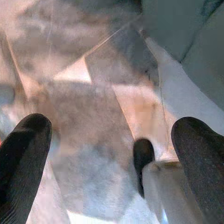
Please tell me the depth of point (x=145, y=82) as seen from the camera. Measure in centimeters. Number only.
66.0

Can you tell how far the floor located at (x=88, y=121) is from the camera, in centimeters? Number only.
66.7

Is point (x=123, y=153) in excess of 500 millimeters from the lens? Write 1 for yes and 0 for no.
1

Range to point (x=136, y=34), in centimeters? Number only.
67.6

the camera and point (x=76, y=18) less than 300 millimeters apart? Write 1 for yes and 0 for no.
0

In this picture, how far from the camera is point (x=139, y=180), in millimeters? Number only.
629

